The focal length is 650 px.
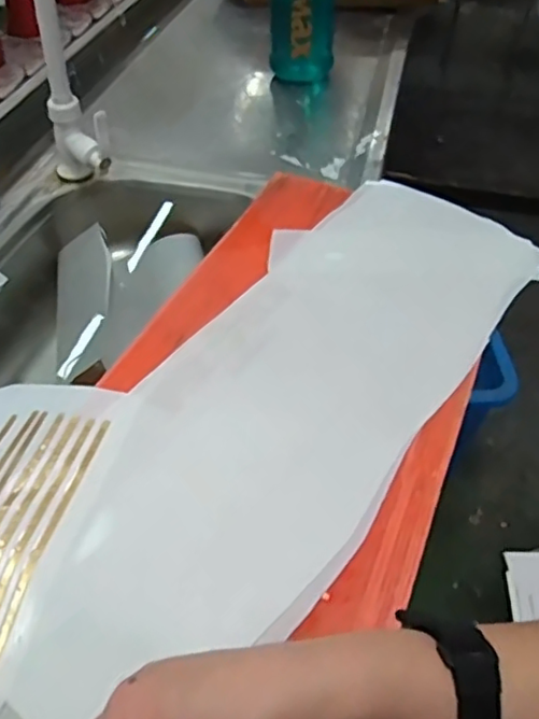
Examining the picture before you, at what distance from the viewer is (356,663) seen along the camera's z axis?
0.303 meters

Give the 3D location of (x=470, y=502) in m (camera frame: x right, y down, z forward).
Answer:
(0.368, 0.259, 1.211)

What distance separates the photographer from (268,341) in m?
0.557

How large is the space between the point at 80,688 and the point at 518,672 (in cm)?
23.8

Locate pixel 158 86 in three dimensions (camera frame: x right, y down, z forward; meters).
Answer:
(-0.176, -0.435, 1.008)

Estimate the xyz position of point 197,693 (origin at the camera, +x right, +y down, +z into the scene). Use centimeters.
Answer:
(-3.1, 14.2, 28.7)

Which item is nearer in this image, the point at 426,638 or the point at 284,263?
the point at 426,638

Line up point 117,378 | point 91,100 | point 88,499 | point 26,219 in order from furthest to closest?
point 91,100 → point 26,219 → point 117,378 → point 88,499

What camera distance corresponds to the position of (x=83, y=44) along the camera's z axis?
96.9cm

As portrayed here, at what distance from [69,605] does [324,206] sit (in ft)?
1.538

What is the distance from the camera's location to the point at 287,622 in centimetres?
40.2

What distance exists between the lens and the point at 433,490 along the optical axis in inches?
18.25

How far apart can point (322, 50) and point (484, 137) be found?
1240 mm

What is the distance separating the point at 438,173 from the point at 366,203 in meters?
1.301

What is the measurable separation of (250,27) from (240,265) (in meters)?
0.660

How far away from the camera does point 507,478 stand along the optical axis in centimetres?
124.1

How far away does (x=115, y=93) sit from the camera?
0.988 m

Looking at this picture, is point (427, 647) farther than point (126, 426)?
No

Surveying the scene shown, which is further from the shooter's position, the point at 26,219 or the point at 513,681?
the point at 26,219

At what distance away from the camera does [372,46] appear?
1052 mm

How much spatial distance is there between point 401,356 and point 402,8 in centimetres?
83.5

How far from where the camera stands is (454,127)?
1.974 meters

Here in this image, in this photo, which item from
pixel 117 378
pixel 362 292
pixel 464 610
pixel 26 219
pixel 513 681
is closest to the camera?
pixel 513 681
